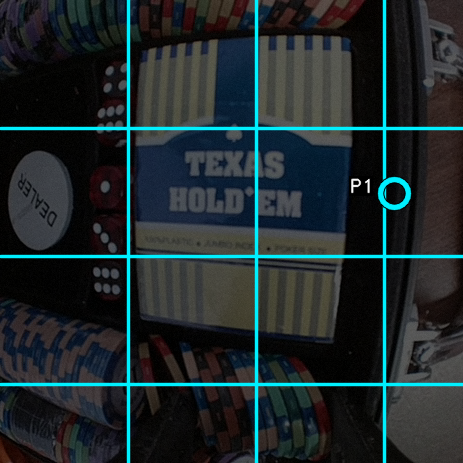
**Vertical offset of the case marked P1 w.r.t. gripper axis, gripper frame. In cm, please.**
up by 7 centimetres

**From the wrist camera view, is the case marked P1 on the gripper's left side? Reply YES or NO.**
NO

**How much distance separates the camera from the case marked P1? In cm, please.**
8 centimetres

